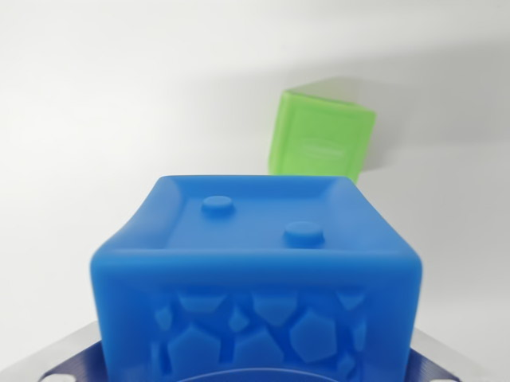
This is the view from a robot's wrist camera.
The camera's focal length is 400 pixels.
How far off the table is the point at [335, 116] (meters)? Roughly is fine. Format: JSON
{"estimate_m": 0.05}

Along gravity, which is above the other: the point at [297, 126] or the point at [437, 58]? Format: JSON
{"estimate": "point at [297, 126]"}

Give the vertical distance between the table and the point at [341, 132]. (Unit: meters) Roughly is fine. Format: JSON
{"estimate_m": 0.05}

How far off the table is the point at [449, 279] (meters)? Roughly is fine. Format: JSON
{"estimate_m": 0.00}

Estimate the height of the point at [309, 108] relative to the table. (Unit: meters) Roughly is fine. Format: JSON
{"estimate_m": 0.05}

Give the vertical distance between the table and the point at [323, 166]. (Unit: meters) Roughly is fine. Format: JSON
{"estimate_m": 0.05}

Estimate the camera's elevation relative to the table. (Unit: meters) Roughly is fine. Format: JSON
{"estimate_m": 0.30}

